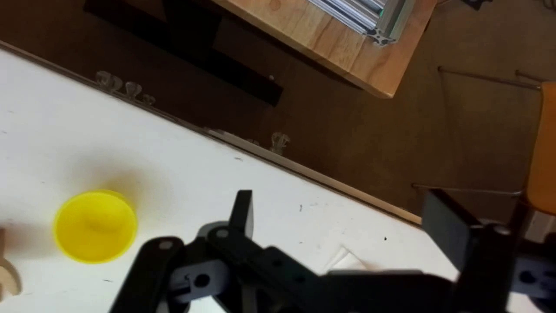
Q1. Can you tell how far the spot at (114, 170) is from the camera (mm)? No need to be exact. Digits only.
A1. 283

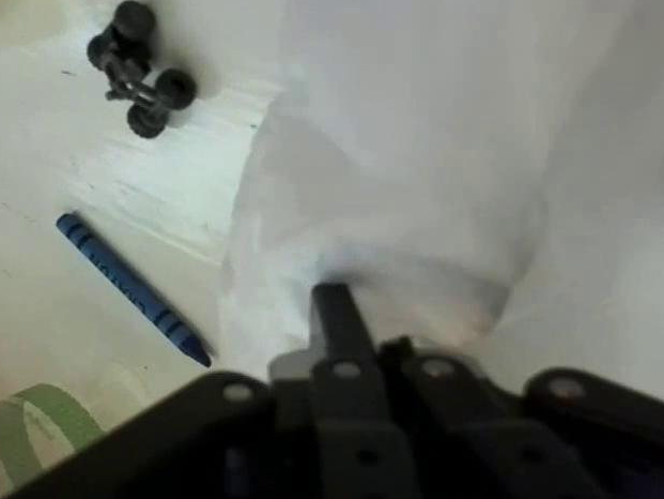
Q2. Can you tell how far the spot at (19, 186) is from the camera (mm)? No need to be exact. Digits only.
A2. 330

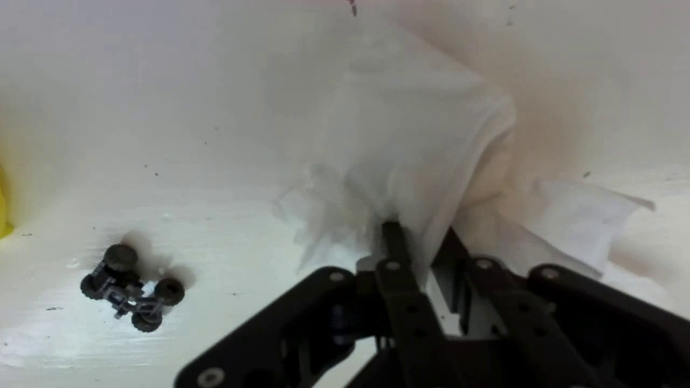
Q3. Can you tell how far the spot at (619, 22) is from the camera (mm)? No need to be exact. Digits only.
A3. 153

